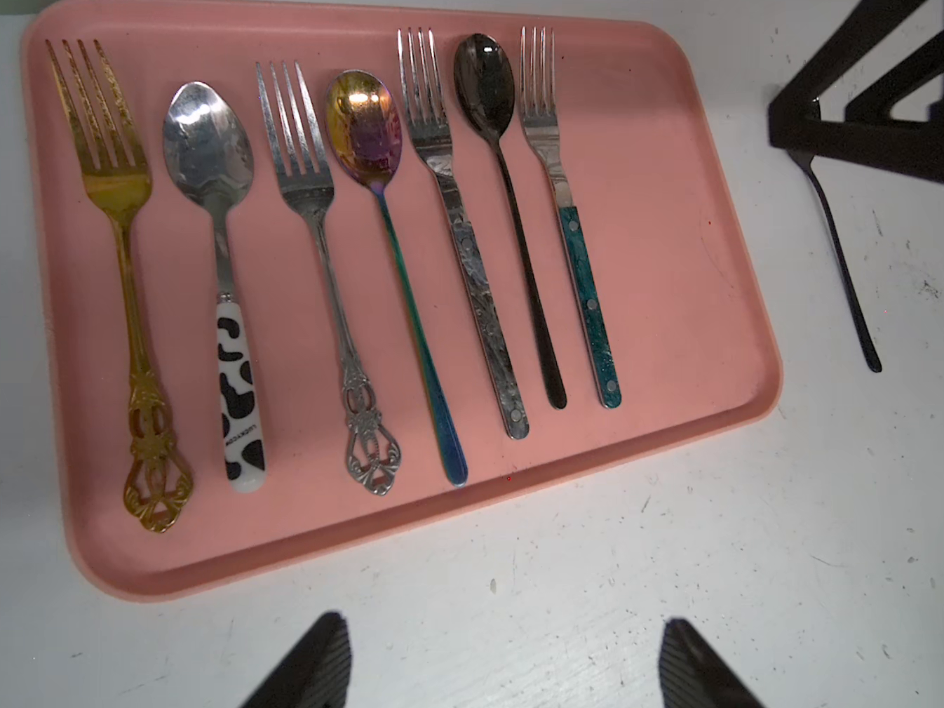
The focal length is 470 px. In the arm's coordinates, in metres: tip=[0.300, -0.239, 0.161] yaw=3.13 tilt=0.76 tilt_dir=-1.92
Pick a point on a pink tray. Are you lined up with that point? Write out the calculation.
Pink tray: pixel (687, 323)
Where the gripper would land if lowered straight down: (417, 550)
Error right in the image ~ 0.169 m
Error up in the image ~ 0.125 m
Image right, in the arm's axes = (cos(yaw), sin(yaw)) = (cos(3.13), sin(3.13)) = (-1.000, 0.012)
Image up, in the arm's axes = (-sin(yaw), cos(yaw)) = (-0.012, -1.000)
Move = error right * image right + error up * image up = 0.169 * (-1.000, 0.012) + 0.125 * (-0.012, -1.000) = (-0.171, -0.123) m
Target = tip + move = (0.300, -0.239) + (-0.171, -0.123) = (0.129, -0.362) m
Length of the move = sqrt((-0.171)**2 + (-0.123)**2) = 0.211 m
Lined up (within 0.02 m)? 0.211 >= 0.02, so no
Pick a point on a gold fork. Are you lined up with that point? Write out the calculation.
Gold fork: pixel (117, 179)
Where the gripper would land if lowered straight down: (417, 550)
Error right in the image ~ -0.147 m
Error up in the image ~ 0.160 m
Image right, in the arm's axes = (cos(yaw), sin(yaw)) = (cos(3.13), sin(3.13)) = (-1.000, 0.012)
Image up, in the arm's axes = (-sin(yaw), cos(yaw)) = (-0.012, -1.000)
Move = error right * image right + error up * image up = -0.147 * (-1.000, 0.012) + 0.160 * (-0.012, -1.000) = (0.145, -0.162) m
Target = tip + move = (0.300, -0.239) + (0.145, -0.162) = (0.445, -0.401) m
Length of the move = sqrt(0.145**2 + (-0.162)**2) = 0.217 m
Lined up (within 0.02 m)? 0.217 >= 0.02, so no
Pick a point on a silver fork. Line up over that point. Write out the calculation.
Silver fork: pixel (304, 179)
Where the gripper would land if lowered straight down: (417, 550)
Error right in the image ~ -0.067 m
Error up in the image ~ 0.176 m
Image right, in the arm's axes = (cos(yaw), sin(yaw)) = (cos(3.13), sin(3.13)) = (-1.000, 0.012)
Image up, in the arm's axes = (-sin(yaw), cos(yaw)) = (-0.012, -1.000)
Move = error right * image right + error up * image up = -0.067 * (-1.000, 0.012) + 0.176 * (-0.012, -1.000) = (0.065, -0.177) m
Target = tip + move = (0.300, -0.239) + (0.065, -0.177) = (0.365, -0.416) m
Length of the move = sqrt(0.065**2 + (-0.177)**2) = 0.189 m
Lined up already (within 0.02 m)? 0.189 >= 0.02, so no
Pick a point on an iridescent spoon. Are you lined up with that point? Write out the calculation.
Iridescent spoon: pixel (360, 107)
Where the gripper would land if lowered straight down: (417, 550)
Error right in the image ~ -0.041 m
Error up in the image ~ 0.212 m
Image right, in the arm's axes = (cos(yaw), sin(yaw)) = (cos(3.13), sin(3.13)) = (-1.000, 0.012)
Image up, in the arm's axes = (-sin(yaw), cos(yaw)) = (-0.012, -1.000)
Move = error right * image right + error up * image up = -0.041 * (-1.000, 0.012) + 0.212 * (-0.012, -1.000) = (0.038, -0.212) m
Target = tip + move = (0.300, -0.239) + (0.038, -0.212) = (0.338, -0.451) m
Length of the move = sqrt(0.038**2 + (-0.212)**2) = 0.215 m
Lined up (within 0.02 m)? 0.215 >= 0.02, so no
